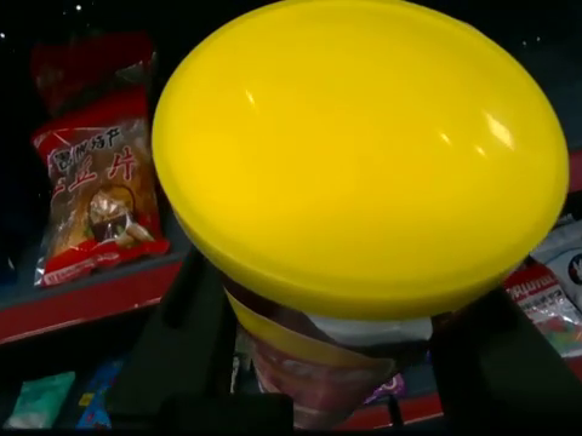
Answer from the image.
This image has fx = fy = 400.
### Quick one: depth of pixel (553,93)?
493 mm

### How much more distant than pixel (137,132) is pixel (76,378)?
360 mm

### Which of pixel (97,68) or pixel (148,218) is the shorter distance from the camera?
pixel (148,218)

